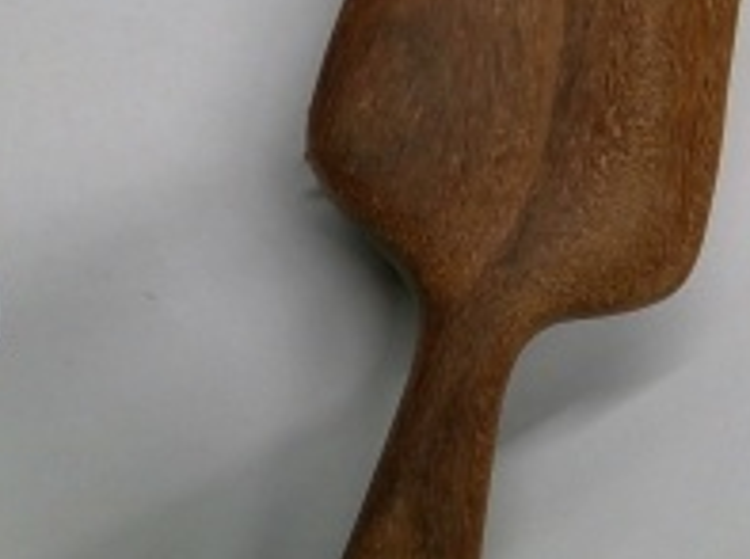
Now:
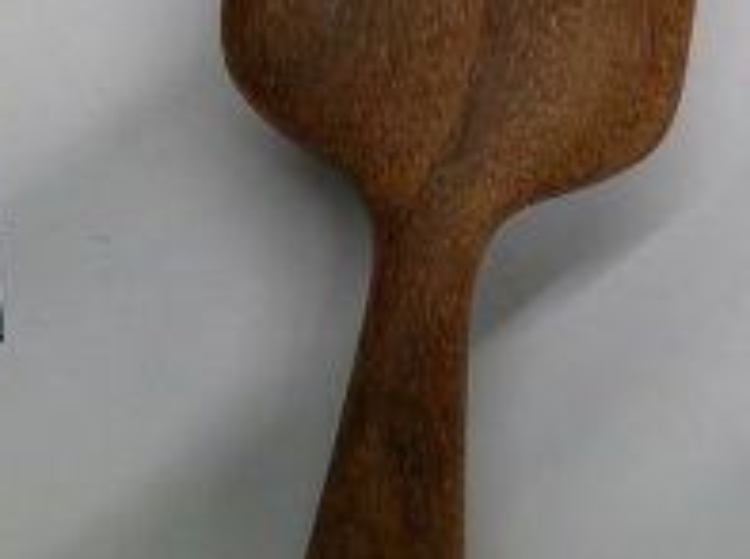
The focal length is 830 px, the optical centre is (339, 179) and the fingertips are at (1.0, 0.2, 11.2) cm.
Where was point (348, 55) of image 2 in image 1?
[424, 157]
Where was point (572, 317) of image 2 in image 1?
[581, 444]
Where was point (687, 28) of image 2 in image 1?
[710, 191]
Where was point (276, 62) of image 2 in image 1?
[357, 153]
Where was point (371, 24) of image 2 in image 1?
[448, 135]
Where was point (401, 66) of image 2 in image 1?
[470, 175]
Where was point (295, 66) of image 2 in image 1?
[374, 159]
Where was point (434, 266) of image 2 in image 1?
[477, 357]
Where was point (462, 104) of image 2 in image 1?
[519, 217]
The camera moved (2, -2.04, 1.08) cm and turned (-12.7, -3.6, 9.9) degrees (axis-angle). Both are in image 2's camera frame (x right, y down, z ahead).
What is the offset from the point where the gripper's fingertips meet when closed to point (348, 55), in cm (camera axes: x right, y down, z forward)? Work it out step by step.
Same point in image 1: (424, 157)
Lens distortion: small
With the camera's turn undone = (424, 157) rotated by (12.7, 3.6, -9.9) degrees = (459, -51)
Disparity in x = 459 − 348 = 111 px
Pixels from centre = 459 − 339 = 120 px
Depth = (focal length × move right − pixels from centre × move ahead) ÷ disparity = (830 × 2 − 120 × 1.08) ÷ 111 = (1660 − 129.6) ÷ 111 = 1530.4 ÷ 111 = 13.8 cm
Right of the camera = (x − centre x) × depth ÷ focal length = (348 − 339) × 13.8 ÷ 830 = 0.1 cm
Down from the camera = (y − centre y) × depth ÷ focal length = (55 − 179) × 13.8 ÷ 830 = -2.1 cm
From the fingertips = (right, down, depth) − fingertips = (0.1, -2.1, 13.8) − (1.0, 0.2, 11.2) = (-0.9, -2.3, 2.6) cm
Between the fingers? no
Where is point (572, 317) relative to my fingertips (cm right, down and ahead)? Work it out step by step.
Same point in image 1: (581, 444)
Lens distortion: small
With the camera's turn undone = (581, 444) rotated by (12.7, 3.6, -9.9) degrees = (654, 208)
Disparity in y = 208 − 317 = -109 px
Pixels from centre = 208 − 179 = 29 px
Depth = (focal length × move down − pixels from centre × move ahead) ÷ disparity = (830 × (-2.04) − 29 × 1.08) ÷ (-109) = (-1693.2 − 31.32) ÷ (-109) = -1724.52 ÷ (-109) = 15.8 cm
Right of the camera = (x − centre x) × depth ÷ focal length = (572 − 339) × 15.8 ÷ 830 = 4.4 cm
Down from the camera = (y − centre y) × depth ÷ focal length = (317 − 179) × 15.8 ÷ 830 = 2.6 cm
From the fingertips = (right, down, depth) − fingertips = (4.4, 2.6, 15.8) − (1.0, 0.2, 11.2) = (3.4, 2.4, 4.6) cm
Between the fingers? no
